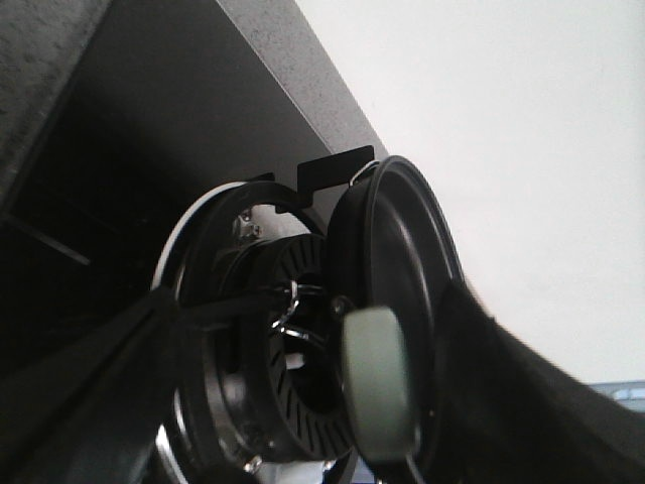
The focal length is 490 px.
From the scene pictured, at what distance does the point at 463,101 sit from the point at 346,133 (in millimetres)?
116

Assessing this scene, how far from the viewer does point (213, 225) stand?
0.741 ft

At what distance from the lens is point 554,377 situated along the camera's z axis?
3.08 inches

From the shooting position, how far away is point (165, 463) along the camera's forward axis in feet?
0.614

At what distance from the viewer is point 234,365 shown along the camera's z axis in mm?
207

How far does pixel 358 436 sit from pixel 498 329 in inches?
1.90

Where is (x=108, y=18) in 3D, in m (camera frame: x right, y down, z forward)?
(-0.094, -0.088, 0.218)

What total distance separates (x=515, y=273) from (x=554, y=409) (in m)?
0.697

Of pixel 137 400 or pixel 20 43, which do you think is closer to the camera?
pixel 137 400

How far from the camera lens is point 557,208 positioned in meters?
0.581

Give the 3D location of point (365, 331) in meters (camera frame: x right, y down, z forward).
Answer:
(0.011, 0.029, 0.128)

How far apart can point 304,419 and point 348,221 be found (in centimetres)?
9.0

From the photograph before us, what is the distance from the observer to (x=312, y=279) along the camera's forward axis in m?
0.256

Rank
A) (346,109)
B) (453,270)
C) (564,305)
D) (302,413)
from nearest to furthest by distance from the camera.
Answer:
(302,413), (453,270), (346,109), (564,305)

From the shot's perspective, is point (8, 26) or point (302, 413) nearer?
point (8, 26)

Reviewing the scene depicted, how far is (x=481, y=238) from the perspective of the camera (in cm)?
65.3

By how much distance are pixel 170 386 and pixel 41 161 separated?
11.1 cm

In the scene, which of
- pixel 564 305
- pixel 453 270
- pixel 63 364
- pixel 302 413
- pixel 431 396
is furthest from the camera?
pixel 564 305

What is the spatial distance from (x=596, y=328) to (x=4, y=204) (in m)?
0.915

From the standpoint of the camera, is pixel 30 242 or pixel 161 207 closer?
pixel 30 242

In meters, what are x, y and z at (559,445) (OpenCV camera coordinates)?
(0.034, 0.032, 0.071)

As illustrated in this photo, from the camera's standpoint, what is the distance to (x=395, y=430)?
11.7cm

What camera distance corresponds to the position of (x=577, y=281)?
722 mm
